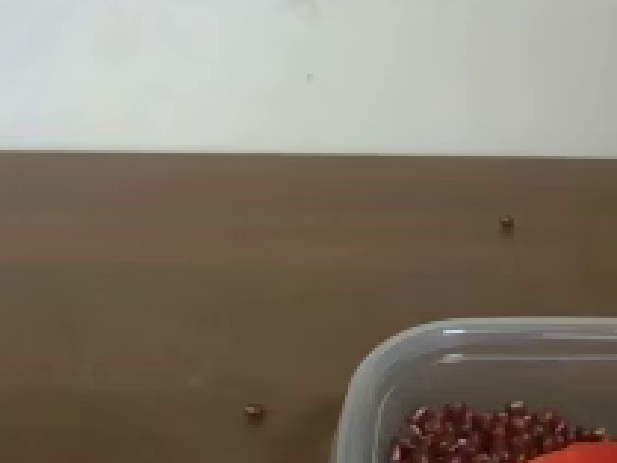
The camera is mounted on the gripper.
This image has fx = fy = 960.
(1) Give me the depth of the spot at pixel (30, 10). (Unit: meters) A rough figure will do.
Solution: 0.62 m
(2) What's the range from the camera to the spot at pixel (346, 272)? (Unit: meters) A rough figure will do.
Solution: 0.49 m
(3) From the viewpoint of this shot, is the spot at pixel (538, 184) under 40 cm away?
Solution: no
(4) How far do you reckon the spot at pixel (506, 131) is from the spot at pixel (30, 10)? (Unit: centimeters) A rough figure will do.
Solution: 30 cm
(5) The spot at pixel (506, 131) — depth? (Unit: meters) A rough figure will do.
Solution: 0.61 m
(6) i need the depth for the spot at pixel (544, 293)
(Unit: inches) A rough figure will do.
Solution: 18 in
